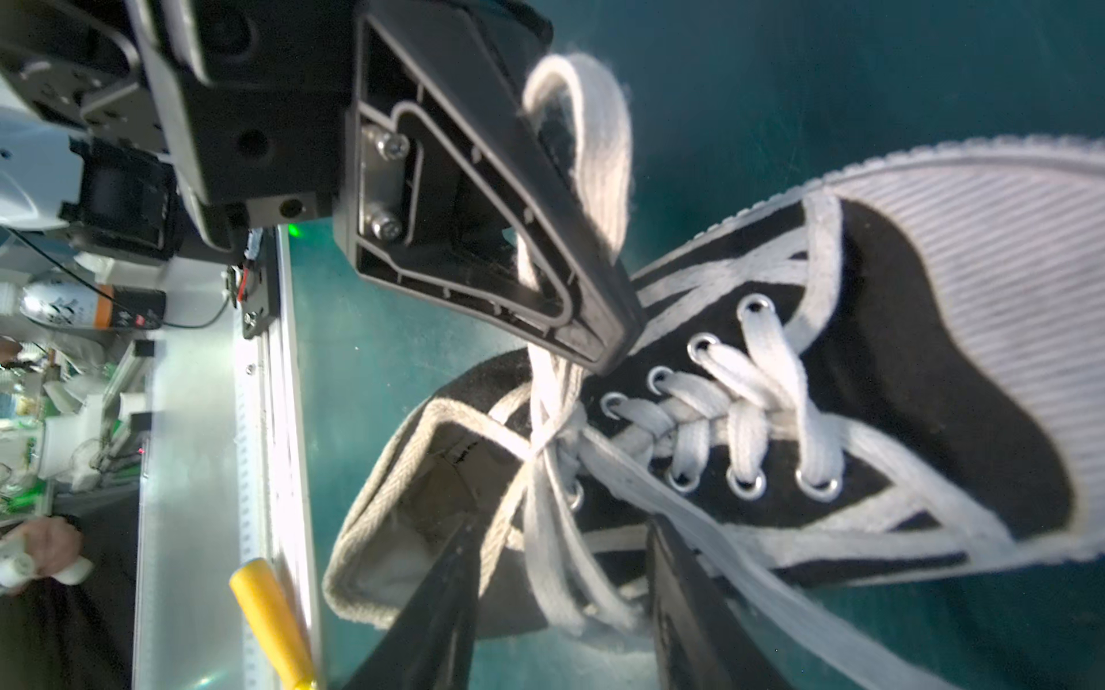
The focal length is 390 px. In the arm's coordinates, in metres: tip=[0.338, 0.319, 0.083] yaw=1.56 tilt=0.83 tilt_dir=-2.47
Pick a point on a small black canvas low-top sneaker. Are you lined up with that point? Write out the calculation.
Small black canvas low-top sneaker: pixel (933, 383)
Where the gripper would land if lowered vertically: (551, 538)
Offset right in the picture ≈ 0.077 m
Offset up in the picture ≈ 0.035 m
Picture right, in the arm's axes = (cos(yaw), sin(yaw)) = (cos(1.56), sin(1.56)) = (0.011, 1.000)
Picture up, in the arm's axes = (-sin(yaw), cos(yaw)) = (-1.000, 0.011)
Move = offset right · picture right + offset up · picture up = 0.077 · (0.011, 1.000) + 0.035 · (-1.000, 0.011) = (-0.034, 0.077) m
Goal = tip + move = (0.338, 0.319) + (-0.034, 0.077) = (0.304, 0.396) m
Length of the move = √((-0.034)² + 0.077²) = 0.084 m
Lined up (within 0.02 m)? 0.084 ≥ 0.02, so no
